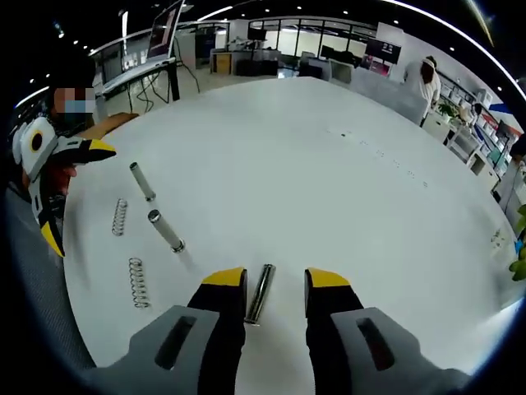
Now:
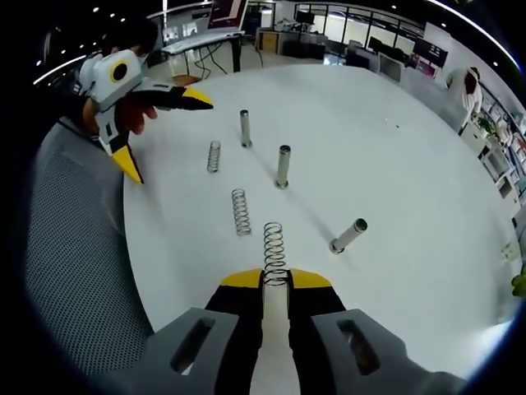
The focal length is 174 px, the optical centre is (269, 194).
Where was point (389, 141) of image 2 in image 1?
[332, 158]
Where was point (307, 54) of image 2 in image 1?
[261, 71]
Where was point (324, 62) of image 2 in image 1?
[278, 76]
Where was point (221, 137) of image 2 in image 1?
[133, 191]
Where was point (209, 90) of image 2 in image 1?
[138, 130]
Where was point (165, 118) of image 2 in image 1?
[96, 168]
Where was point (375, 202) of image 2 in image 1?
[305, 253]
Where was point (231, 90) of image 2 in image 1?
[157, 127]
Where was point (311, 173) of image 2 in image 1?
[218, 228]
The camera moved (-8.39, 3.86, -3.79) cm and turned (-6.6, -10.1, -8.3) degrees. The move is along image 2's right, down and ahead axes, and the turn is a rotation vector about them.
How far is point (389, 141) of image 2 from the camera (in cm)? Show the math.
Match in image 1: (332, 158)
Lens distortion: too large to triangulate
Depth by eye ~ 29.4 cm
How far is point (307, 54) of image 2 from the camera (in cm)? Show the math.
Match in image 1: (261, 71)
Lens distortion: too large to triangulate
Depth by eye ~ 333.9 cm
